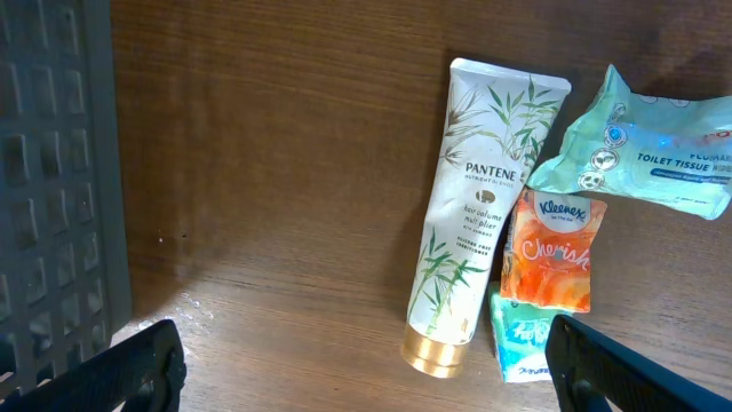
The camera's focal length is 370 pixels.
> camera to the Pantene tube at pixel 504,101 distance pls
Measure in centimetres. Just the number.
23.4
> camera to the green packet at pixel 646,148 distance pls
Measure in centimetres. Just the number.
20.9
> camera to the orange tissue pack at pixel 555,221 distance pls
Measure in centimetres. Just the number.
23.8
> Is the Pantene tube at pixel 504,101 within 4.8 centimeters of the gripper's line of approach? Write 1 for yes and 0 for no.
0
> To center the green packet at pixel 646,148 on the gripper's axis, what sideways and vertical motion is required, in centimetres?
right: 16.0, up: 1.0
> Left/right offset of the orange tissue pack at pixel 555,221 with respect to the end effector, in centimetres?
right: 12.2
